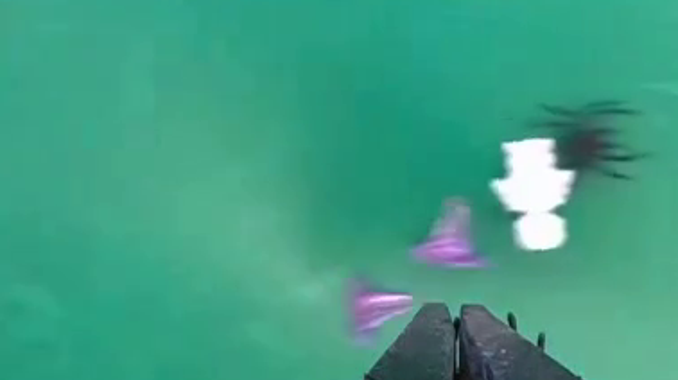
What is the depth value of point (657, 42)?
0.177 meters
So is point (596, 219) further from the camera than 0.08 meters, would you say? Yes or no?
Yes
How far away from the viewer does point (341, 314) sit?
0.203 meters
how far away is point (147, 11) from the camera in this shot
0.208 meters
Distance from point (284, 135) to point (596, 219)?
0.108 meters
